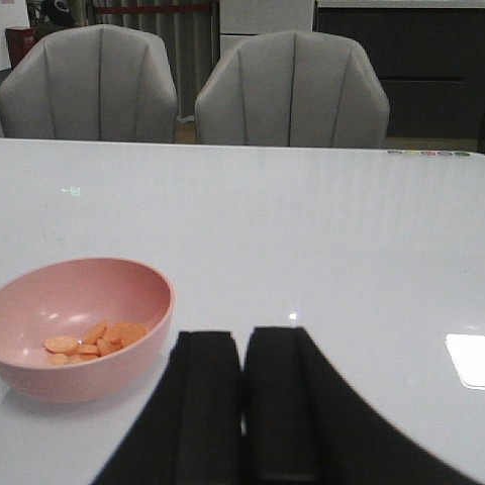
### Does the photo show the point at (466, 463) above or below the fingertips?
below

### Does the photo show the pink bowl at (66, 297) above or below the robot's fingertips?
above

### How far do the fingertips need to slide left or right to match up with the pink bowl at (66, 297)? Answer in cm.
left 13.8 cm

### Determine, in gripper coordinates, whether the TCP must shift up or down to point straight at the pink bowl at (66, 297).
down

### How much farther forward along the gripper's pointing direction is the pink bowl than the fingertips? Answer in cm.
26.1 cm

